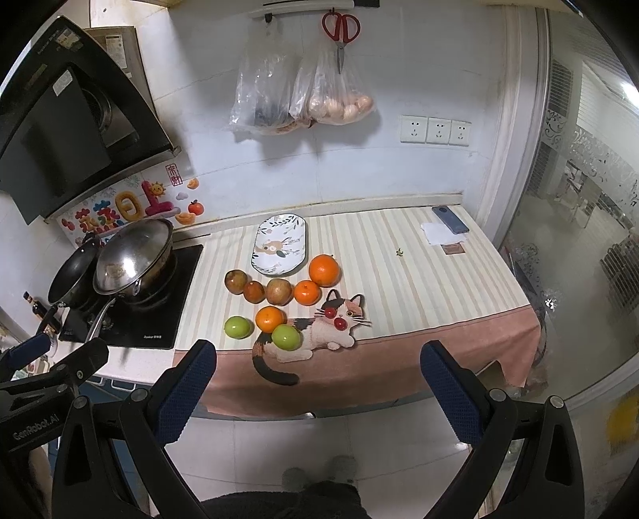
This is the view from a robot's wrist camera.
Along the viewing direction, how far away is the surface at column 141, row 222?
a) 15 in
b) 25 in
b) 25 in
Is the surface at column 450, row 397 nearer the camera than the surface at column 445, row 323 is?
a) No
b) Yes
b) Yes
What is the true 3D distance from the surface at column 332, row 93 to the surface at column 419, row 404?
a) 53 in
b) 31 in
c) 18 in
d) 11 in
a) 53 in
